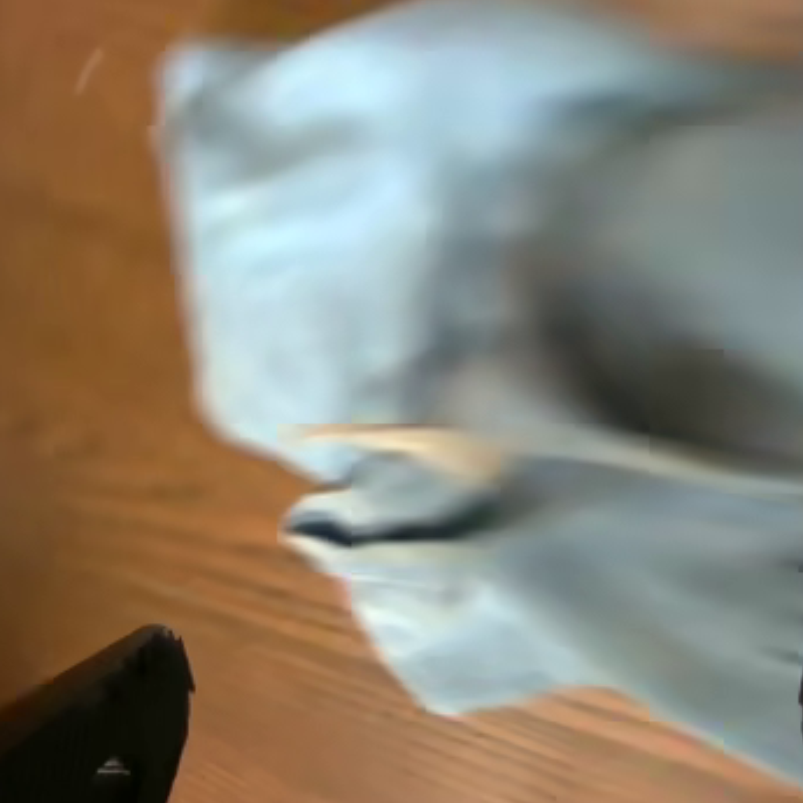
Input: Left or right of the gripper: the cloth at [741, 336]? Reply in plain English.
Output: Confirmed: right.
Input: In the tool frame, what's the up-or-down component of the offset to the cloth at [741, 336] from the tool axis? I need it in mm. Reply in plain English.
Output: Moving 3 millimeters up aligns it.
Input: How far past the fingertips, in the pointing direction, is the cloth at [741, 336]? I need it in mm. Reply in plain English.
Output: Around 112 millimeters to go.
